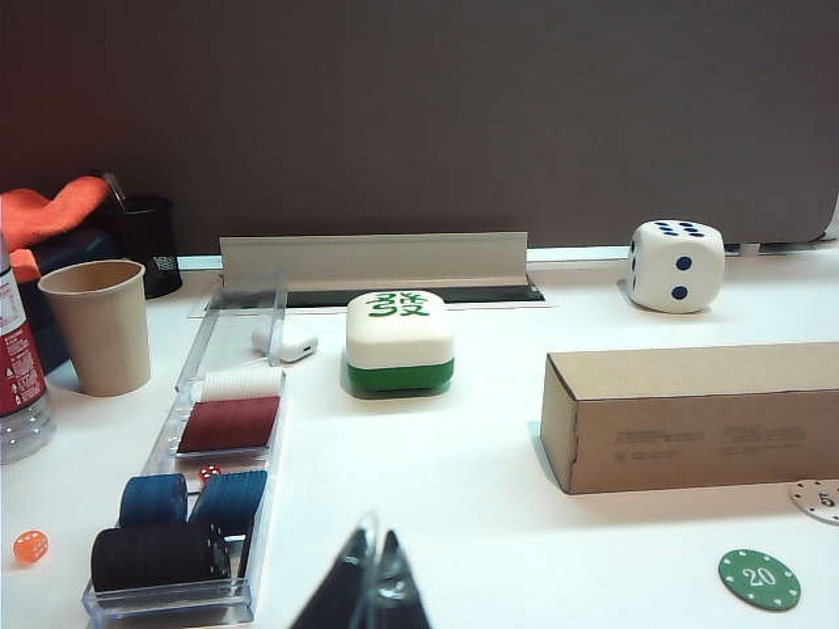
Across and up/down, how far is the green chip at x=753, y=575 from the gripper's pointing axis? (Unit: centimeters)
Right: 17.4 centimeters, down: 18.8 centimeters
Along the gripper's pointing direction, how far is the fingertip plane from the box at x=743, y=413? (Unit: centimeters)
Approximately 22.2 centimeters
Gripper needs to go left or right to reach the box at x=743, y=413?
Right
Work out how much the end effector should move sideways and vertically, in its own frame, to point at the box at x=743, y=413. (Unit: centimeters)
Right: 19.4 centimeters, down: 14.5 centimeters
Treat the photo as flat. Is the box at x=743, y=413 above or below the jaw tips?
Above
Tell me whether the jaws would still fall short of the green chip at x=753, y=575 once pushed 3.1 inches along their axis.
Yes
